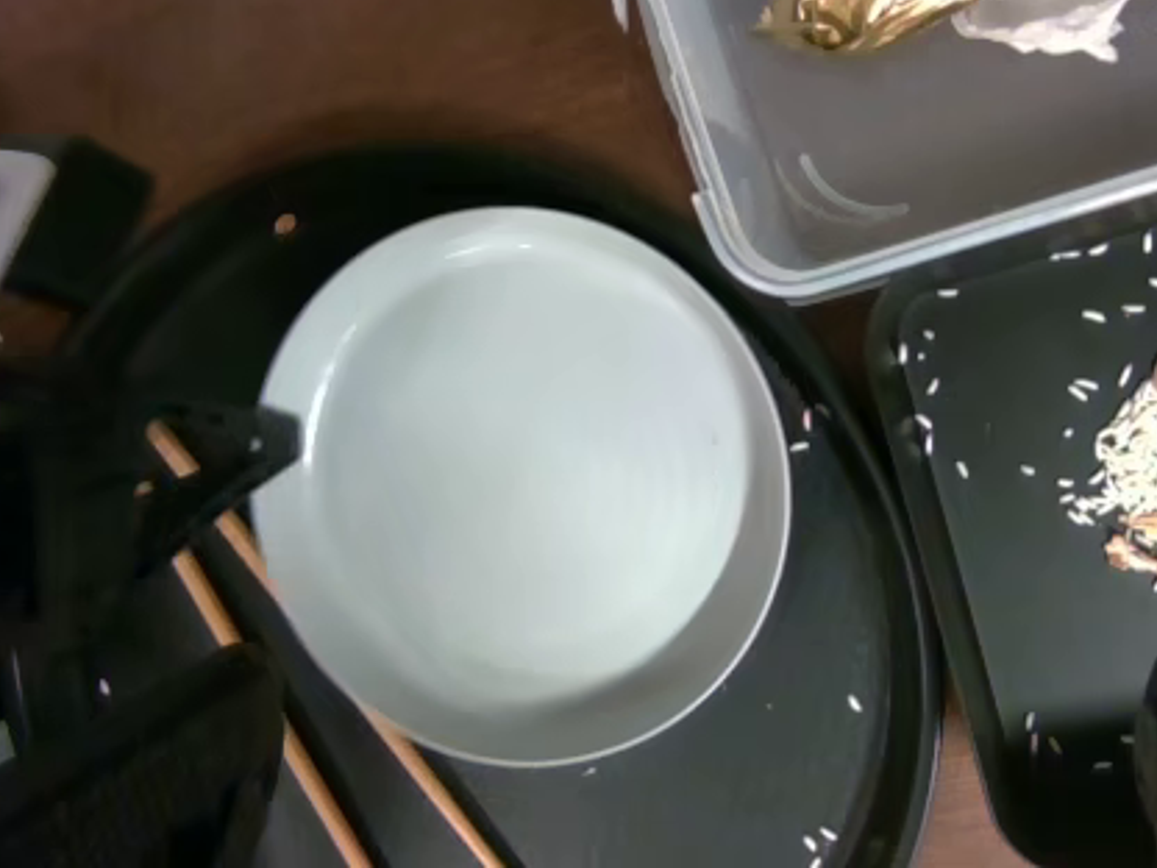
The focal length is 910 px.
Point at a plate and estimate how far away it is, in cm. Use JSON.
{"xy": [529, 504], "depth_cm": 32.1}
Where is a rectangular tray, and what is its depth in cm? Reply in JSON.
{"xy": [1061, 627], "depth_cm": 29.0}
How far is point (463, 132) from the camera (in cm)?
32.1
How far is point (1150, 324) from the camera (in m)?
0.28
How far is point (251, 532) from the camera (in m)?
0.34
